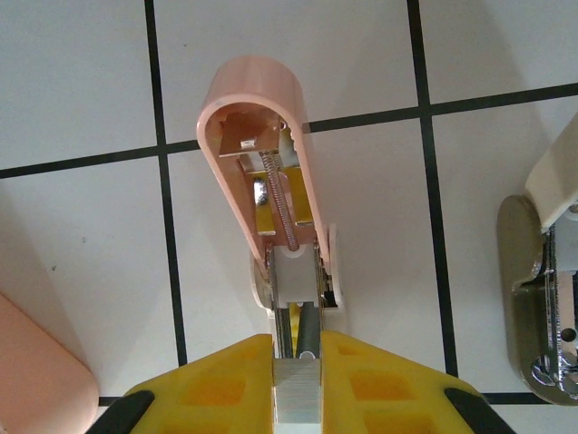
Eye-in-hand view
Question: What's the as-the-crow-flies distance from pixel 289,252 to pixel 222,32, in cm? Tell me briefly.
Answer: Approximately 9.1 centimetres.

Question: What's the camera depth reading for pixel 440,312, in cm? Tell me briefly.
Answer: 12.4 centimetres or so.

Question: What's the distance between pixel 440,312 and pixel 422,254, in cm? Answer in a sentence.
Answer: My estimate is 2.1 centimetres.

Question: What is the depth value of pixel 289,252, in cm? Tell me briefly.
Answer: Approximately 10.9 centimetres.

